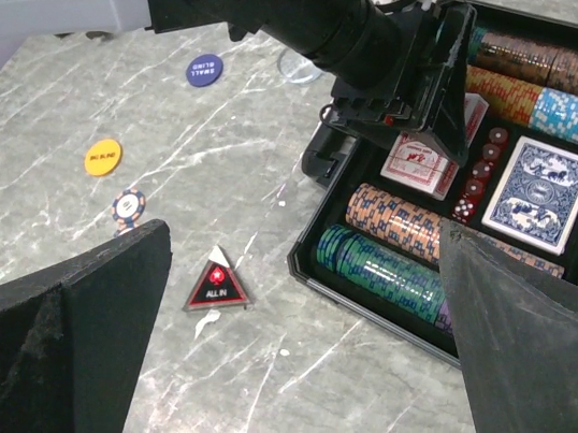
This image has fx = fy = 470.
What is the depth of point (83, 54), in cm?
65.0
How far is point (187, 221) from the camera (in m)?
0.49
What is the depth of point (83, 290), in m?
0.10
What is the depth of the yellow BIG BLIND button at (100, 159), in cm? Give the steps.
True size ≈ 4.8 cm
Edges: (88, 172), (117, 143)
Apparent size = √((117 − 88)² + (172 − 143)²) = 41 px
Depth = focal length × true size ÷ apparent size = 470 × 4.8 ÷ 41 = 55.0 cm
